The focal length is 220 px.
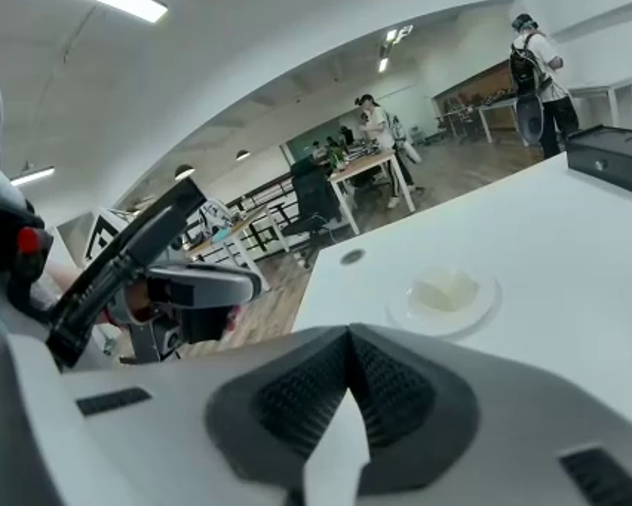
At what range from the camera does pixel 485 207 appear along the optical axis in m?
0.408

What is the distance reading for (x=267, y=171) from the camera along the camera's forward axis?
449.9 cm

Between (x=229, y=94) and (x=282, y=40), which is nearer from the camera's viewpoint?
(x=282, y=40)

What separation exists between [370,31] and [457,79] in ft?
9.984

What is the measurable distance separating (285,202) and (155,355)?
2.582 meters

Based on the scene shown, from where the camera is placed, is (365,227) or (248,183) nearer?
(365,227)

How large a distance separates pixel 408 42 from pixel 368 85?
50.10 inches

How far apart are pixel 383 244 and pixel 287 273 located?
2.246m

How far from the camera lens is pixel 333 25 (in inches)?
66.48

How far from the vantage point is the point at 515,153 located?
2.234m

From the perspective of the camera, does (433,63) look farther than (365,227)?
Yes

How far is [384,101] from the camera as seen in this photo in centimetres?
374.3

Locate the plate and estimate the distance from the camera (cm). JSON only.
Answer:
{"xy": [445, 296], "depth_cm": 28.9}

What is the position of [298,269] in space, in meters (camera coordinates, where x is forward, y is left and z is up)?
(2.628, 0.198, -0.190)

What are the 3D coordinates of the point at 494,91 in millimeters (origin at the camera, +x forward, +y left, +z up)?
(2658, -3234, 2877)

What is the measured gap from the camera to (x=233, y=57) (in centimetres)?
191.9

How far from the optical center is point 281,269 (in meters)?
2.866

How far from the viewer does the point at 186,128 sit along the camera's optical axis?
2405 millimetres
